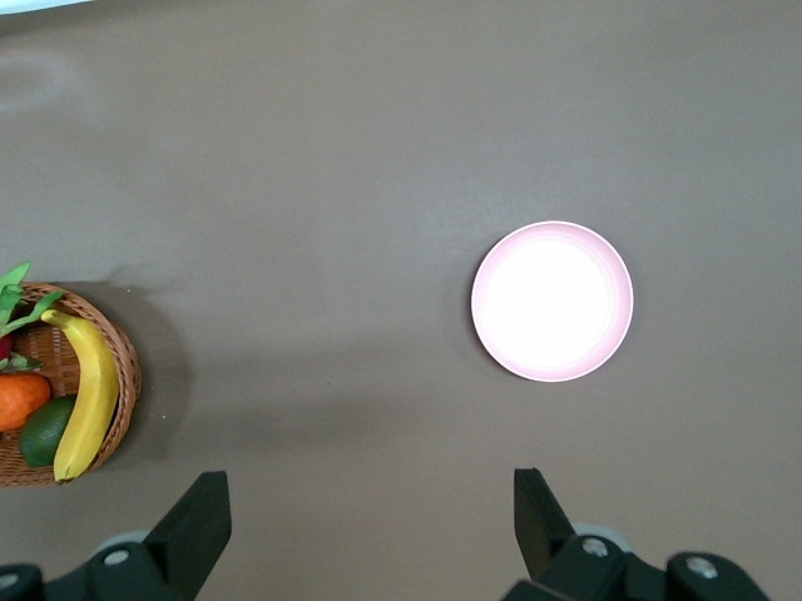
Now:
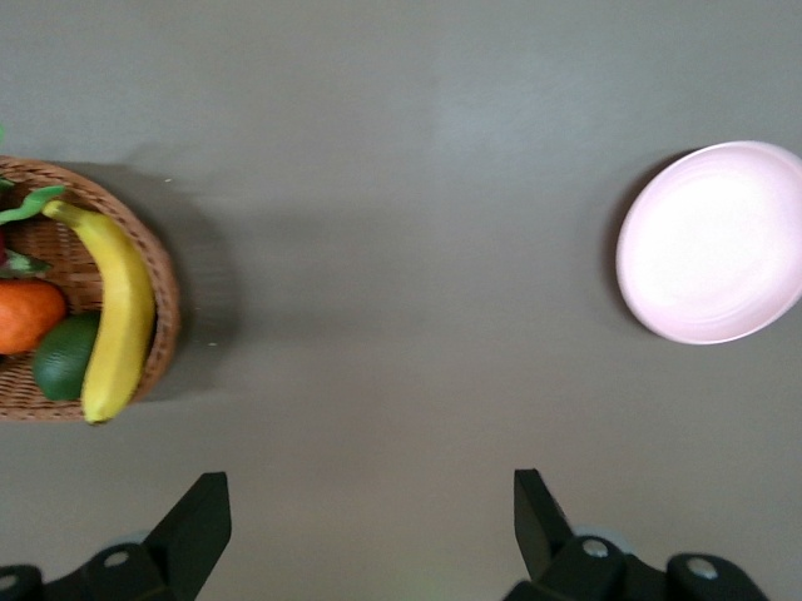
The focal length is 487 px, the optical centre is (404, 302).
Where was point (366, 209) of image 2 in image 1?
[278, 299]
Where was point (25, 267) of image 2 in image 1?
[24, 364]
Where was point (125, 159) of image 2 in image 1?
[101, 279]
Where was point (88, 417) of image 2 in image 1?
[57, 476]
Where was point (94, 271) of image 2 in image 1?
[76, 362]
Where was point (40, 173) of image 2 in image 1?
[40, 291]
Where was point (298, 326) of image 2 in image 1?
[233, 396]
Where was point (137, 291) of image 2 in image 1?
[105, 375]
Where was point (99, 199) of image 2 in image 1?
[80, 307]
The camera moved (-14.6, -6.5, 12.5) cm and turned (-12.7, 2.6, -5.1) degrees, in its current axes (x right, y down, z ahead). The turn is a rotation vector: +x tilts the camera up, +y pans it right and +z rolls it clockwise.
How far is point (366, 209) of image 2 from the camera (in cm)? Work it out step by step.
Same point in image 1: (278, 299)
Lens distortion: small
Corrected for the turn = (278, 299) rotated by (12.7, -2.6, 5.1) degrees = (256, 176)
Parallax in x = 256 - 366 = -110 px
Pixels from centre = 256 - 404 = -148 px
Depth = (focal length * move right - pixels from centre * move ahead) / parallax = (487 * (-14.6) - (-148) * 12.5) / (-110) = (-7110.2 - (-1850)) / (-110) = -5260.2 / (-110) = 47.8 cm
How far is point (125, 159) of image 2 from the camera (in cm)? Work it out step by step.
Same point in image 1: (101, 279)
Lens distortion: small
Corrected for the turn = (101, 279) rotated by (12.7, -2.6, 5.1) degrees = (64, 135)
Parallax in x = 64 - 125 = -61 px
Pixels from centre = 64 - 404 = -340 px
Depth = (focal length * move right - pixels from centre * move ahead) / parallax = (487 * (-14.6) - (-340) * 12.5) / (-61) = (-7110.2 - (-4250)) / (-61) = -2860.2 / (-61) = 46.9 cm
